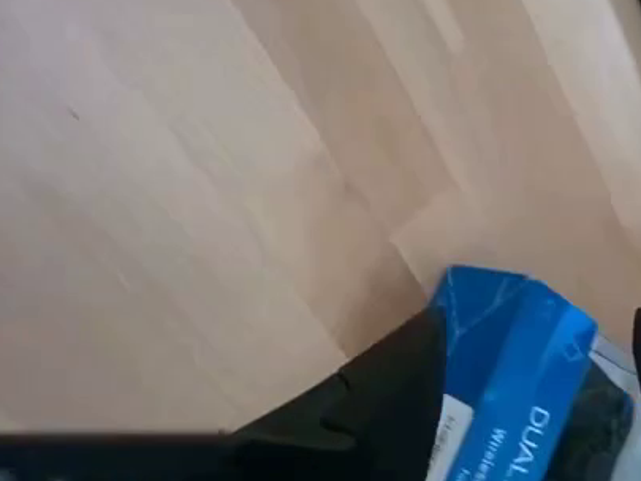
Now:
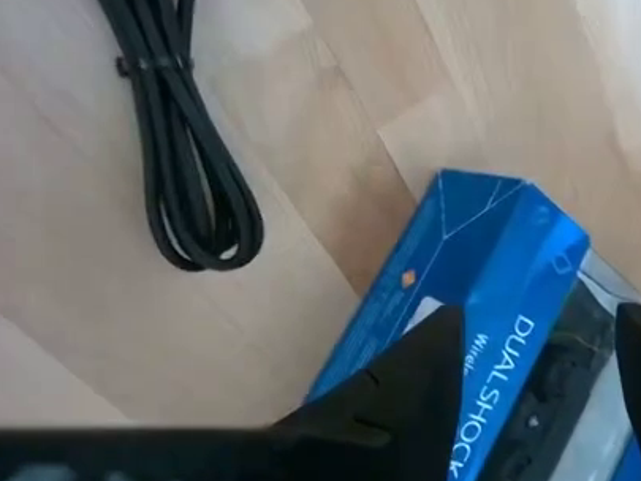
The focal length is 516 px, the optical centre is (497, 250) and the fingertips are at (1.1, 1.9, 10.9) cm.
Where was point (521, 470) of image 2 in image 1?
out of view
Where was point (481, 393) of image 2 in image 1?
out of view
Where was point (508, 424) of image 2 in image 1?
out of view
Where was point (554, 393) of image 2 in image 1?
[576, 479]
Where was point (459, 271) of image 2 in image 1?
[474, 367]
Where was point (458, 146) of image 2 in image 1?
[465, 242]
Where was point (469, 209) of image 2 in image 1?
[479, 305]
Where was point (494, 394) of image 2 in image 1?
out of view
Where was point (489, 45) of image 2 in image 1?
[489, 148]
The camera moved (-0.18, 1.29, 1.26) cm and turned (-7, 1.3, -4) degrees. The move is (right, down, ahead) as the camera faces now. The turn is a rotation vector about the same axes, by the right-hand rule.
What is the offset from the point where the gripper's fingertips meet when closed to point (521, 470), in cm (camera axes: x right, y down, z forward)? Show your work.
In image 1: out of view, so can't triangulate
Depth ≈ 22.5 cm
Right of the camera = (x − centre x) × depth / focal length = (521 − 497) × 22.5 / 516 = 1.0 cm
Down from the camera = (y − centre y) × depth / focal length = (470 − 250) × 22.5 / 516 = 9.6 cm
From the fingertips = (right, down, depth) − fingertips = (1.0, 9.6, 22.5) − (1.1, 1.9, 10.9) = (-0.1, 7.7, 11.6) cm
Is that point where the fingertips would close? no
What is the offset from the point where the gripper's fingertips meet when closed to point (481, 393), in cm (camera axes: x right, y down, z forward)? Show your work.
In image 1: out of view, so can't triangulate
Depth ≈ 19.0 cm
Right of the camera = (x − centre x) × depth / focal length = (481 − 497) × 19.0 / 516 = -0.6 cm
Down from the camera = (y − centre y) × depth / focal length = (393 − 250) × 19.0 / 516 = 5.3 cm
From the fingertips = (right, down, depth) − fingertips = (-0.6, 5.3, 19.0) − (1.1, 1.9, 10.9) = (-1.7, 3.4, 8.1) cm
Is that point where the fingertips would close? no
